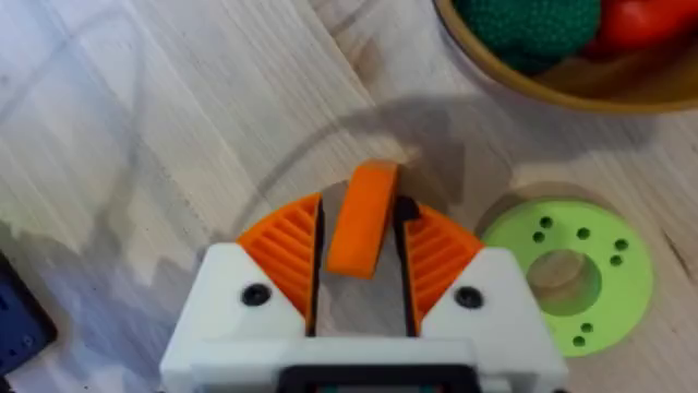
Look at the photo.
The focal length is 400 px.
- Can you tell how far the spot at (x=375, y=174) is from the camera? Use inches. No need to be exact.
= 8
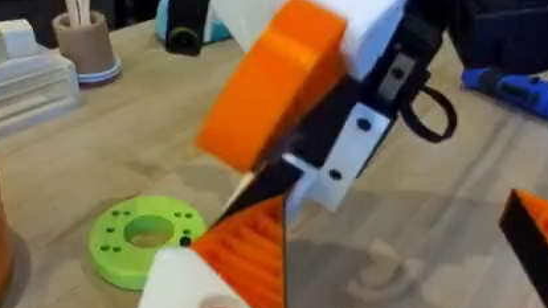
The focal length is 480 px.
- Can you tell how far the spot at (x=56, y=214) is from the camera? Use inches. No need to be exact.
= 16
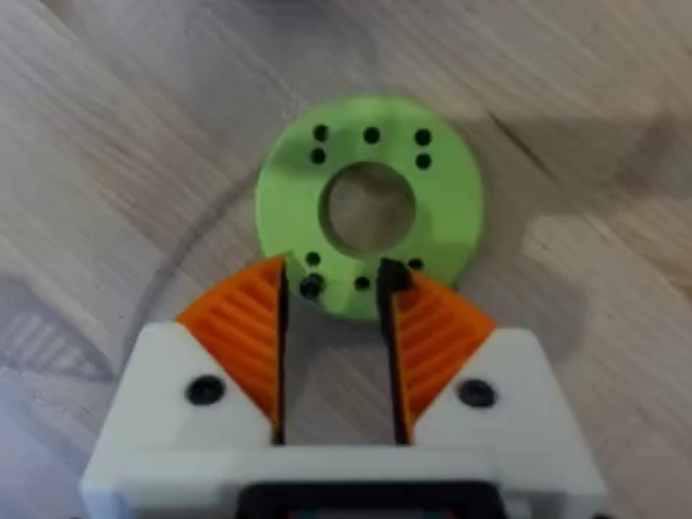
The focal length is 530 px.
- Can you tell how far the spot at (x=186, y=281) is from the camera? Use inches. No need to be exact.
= 9
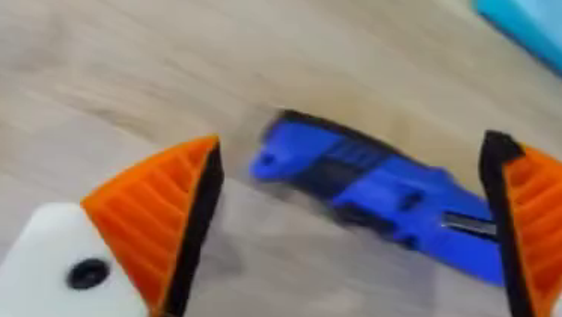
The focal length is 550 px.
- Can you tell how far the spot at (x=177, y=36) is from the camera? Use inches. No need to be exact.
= 13
